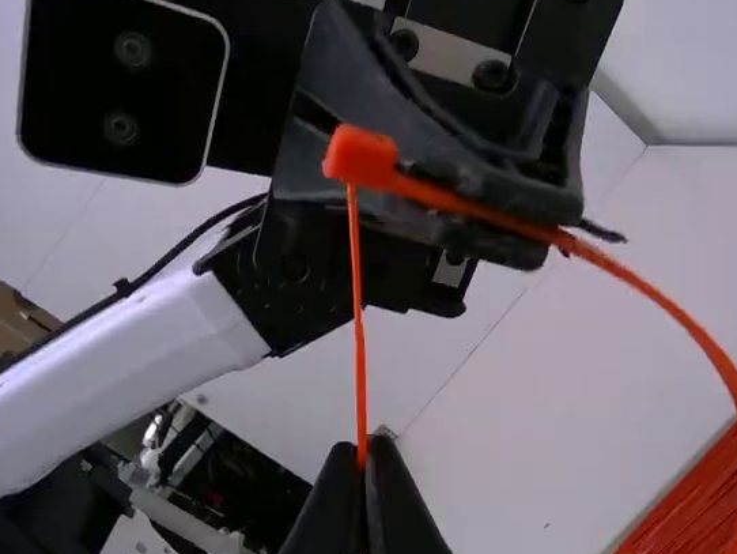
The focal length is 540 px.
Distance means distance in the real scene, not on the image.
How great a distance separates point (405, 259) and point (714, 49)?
63.8cm

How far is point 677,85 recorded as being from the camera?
2.295 feet

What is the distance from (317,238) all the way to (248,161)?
0.03 metres

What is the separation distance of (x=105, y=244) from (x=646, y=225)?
0.75 meters

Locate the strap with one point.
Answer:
[709,340]

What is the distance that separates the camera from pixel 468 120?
0.12 m

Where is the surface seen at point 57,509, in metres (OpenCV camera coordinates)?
(-0.178, 0.133, 0.301)

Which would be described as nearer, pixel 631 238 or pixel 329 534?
pixel 329 534

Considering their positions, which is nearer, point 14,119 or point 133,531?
point 133,531

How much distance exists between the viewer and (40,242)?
0.74 m

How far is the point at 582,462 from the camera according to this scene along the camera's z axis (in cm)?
55.8

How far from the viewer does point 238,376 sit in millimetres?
831

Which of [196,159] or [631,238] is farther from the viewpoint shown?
[631,238]

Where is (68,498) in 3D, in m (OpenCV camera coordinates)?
(-0.177, 0.130, 0.309)

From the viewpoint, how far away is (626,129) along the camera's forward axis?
82.8cm

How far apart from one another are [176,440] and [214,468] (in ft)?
0.54

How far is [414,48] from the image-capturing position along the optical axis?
0.12 m

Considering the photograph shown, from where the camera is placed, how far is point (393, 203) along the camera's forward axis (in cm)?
7.8
